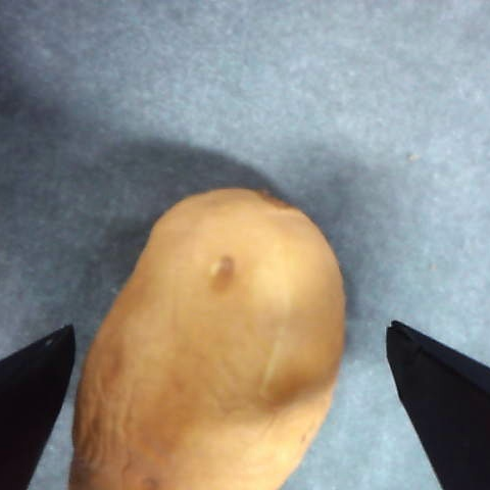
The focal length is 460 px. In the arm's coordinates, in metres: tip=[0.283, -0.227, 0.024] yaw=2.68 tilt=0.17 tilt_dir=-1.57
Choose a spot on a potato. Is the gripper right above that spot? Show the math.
Potato: pixel (218, 338)
Going straight down, the gripper lands at: (232, 339)
Error right in the picture ≈ 0.000 m
Error up in the picture ≈ 0.015 m
Picture right, in the arm's axes = (cos(yaw), sin(yaw)) = (cos(2.68), sin(2.68)) = (-0.895, 0.445)
Picture up, in the arm's axes = (-sin(yaw), cos(yaw)) = (-0.445, -0.895)
Move = error right × picture right + error up × picture up = 0.000 × (-0.895, 0.445) + 0.015 × (-0.445, -0.895) = (-0.007, -0.013) m
Target = tip + move = (0.283, -0.227) + (-0.007, -0.013) = (0.276, -0.240) m
Distance to move = √((-0.007)² + (-0.013)²) = 0.015 m
Lined up (within 0.02 m)? 0.015 < 0.02, so yes
